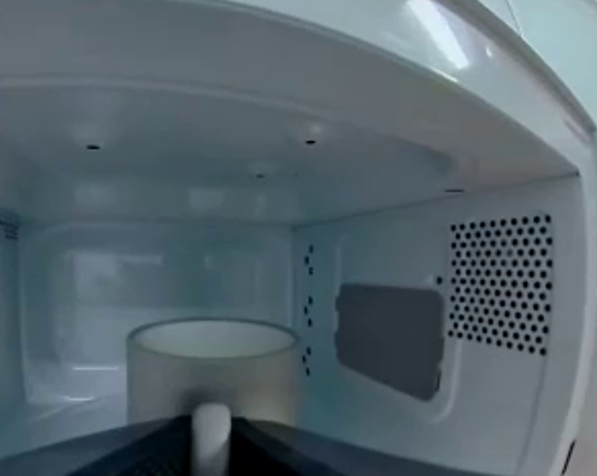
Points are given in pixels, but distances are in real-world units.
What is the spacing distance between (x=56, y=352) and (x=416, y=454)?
30.7 cm

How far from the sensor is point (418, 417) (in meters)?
0.190

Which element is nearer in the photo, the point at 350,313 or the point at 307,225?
the point at 350,313

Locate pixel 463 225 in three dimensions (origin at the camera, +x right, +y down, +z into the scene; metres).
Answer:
(0.098, -0.008, 0.185)

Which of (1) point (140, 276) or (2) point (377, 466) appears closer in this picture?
(2) point (377, 466)

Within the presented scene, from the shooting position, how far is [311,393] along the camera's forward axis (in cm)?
29.8

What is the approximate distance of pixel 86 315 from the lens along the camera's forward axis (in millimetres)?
231

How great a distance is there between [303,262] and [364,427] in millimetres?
171

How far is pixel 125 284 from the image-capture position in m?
0.254

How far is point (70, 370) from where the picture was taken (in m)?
0.214

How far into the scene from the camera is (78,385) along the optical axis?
212 millimetres

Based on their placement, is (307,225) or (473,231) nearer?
(473,231)

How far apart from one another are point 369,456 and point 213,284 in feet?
0.820

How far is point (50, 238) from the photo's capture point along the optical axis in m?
0.223

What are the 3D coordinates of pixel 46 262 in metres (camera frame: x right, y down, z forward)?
(-0.227, 0.018, 0.218)

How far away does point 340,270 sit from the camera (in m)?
0.282

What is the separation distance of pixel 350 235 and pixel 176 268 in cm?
16.5

